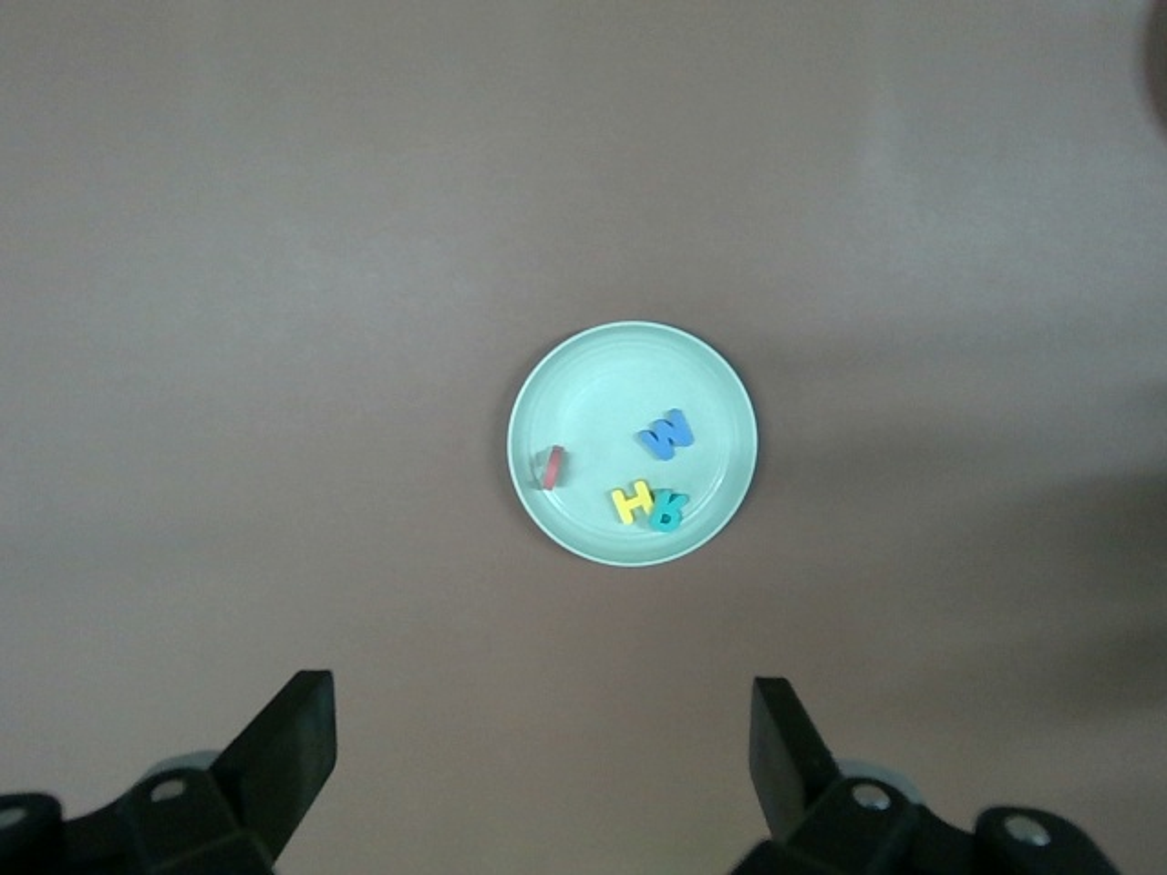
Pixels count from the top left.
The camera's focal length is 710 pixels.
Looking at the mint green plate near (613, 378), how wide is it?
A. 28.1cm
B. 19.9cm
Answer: B
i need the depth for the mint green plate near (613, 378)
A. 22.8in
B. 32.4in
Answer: A
